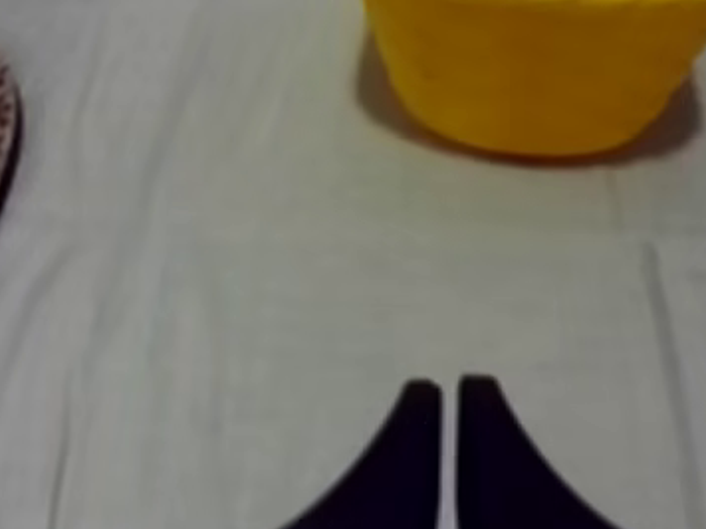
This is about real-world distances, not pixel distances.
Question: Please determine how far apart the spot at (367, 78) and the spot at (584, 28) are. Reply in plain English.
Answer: Straight-line distance, the spot at (367, 78) to the spot at (584, 28): 14.2 centimeters.

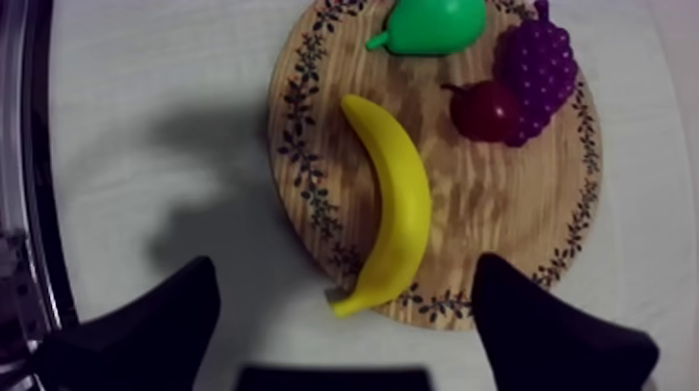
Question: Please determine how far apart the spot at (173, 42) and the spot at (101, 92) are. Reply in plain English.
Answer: Straight-line distance, the spot at (173, 42) to the spot at (101, 92): 6.3 centimeters.

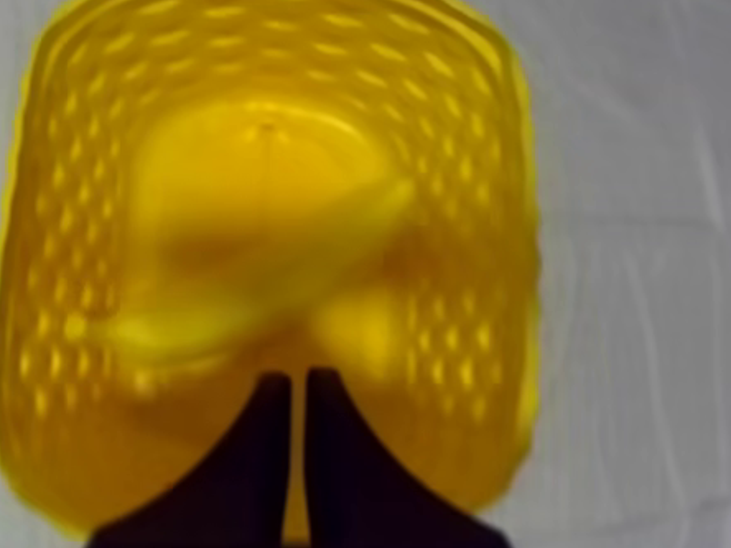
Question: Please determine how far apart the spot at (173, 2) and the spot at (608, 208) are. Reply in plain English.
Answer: Straight-line distance, the spot at (173, 2) to the spot at (608, 208): 25.6 centimeters.

